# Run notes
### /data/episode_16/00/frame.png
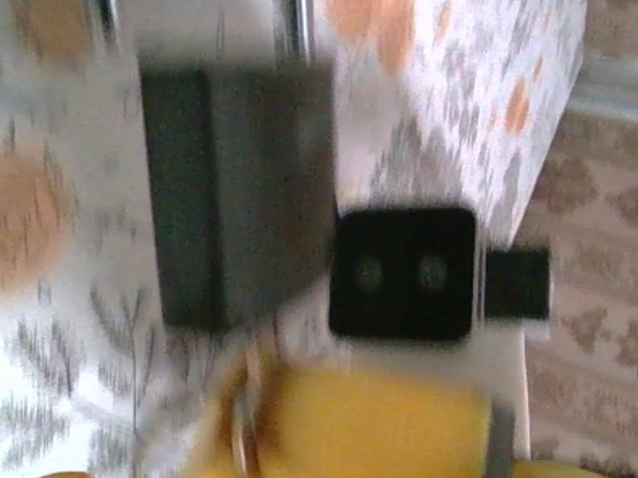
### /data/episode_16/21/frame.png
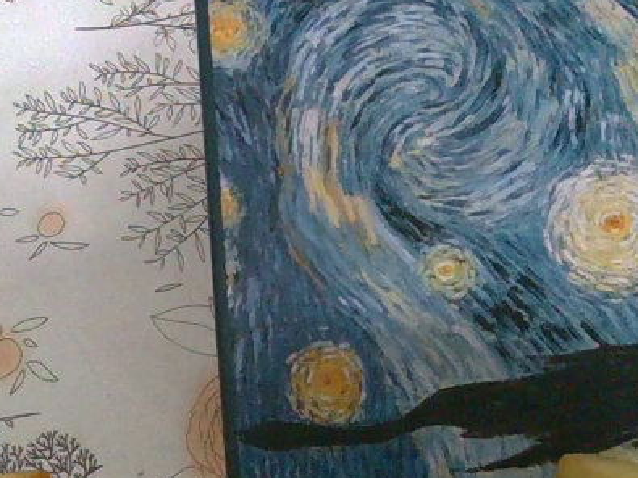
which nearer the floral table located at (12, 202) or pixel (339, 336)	pixel (339, 336)
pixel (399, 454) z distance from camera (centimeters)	9.8
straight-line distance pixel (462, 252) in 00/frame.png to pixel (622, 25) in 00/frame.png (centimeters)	56.5
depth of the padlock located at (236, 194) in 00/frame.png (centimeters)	6.2
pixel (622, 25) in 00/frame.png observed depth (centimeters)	63.0
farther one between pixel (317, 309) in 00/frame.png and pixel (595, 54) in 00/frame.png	pixel (595, 54) in 00/frame.png
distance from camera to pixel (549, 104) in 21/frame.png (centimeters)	11.5
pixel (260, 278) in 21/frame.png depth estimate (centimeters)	10.9
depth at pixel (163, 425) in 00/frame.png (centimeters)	18.2
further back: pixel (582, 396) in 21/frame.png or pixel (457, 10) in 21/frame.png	pixel (457, 10) in 21/frame.png
